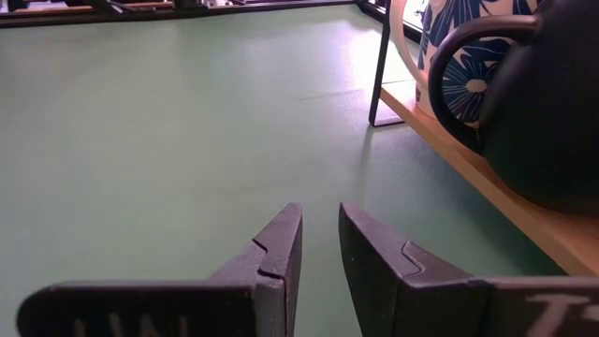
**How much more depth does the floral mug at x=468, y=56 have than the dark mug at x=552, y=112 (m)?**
0.061

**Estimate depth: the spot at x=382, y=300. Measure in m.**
0.070

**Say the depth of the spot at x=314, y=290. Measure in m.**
0.188

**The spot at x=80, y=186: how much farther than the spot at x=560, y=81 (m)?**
0.113

